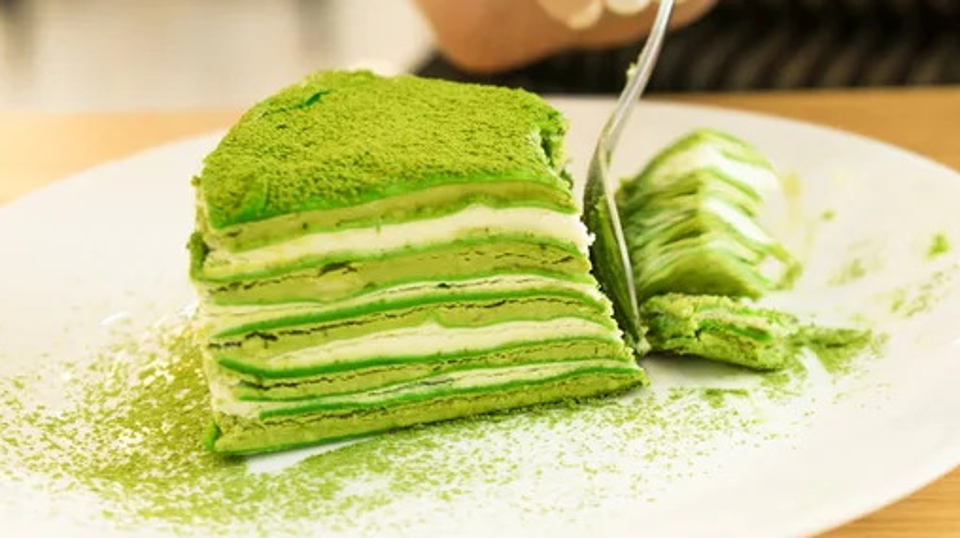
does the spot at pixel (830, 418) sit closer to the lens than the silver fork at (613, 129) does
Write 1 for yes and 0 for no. 1
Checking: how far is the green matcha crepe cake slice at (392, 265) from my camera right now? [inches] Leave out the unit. 17.7
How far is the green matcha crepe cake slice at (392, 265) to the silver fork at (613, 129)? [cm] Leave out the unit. 7.4
